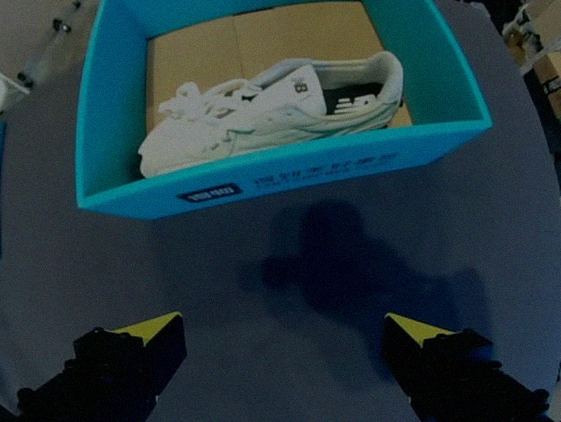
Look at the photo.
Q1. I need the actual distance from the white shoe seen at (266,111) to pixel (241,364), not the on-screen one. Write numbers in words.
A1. Eleven inches.

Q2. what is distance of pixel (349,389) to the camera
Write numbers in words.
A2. Twelve inches.

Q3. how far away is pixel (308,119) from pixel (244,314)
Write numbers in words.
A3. Nine inches.

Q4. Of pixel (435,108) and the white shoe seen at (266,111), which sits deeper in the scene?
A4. Pixel (435,108).

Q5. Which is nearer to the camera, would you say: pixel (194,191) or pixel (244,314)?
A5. Pixel (194,191).

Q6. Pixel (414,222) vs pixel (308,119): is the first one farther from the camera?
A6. Yes.

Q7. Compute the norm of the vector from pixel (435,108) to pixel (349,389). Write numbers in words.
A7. Fourteen inches.

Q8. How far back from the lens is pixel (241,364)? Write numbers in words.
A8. Twelve inches.

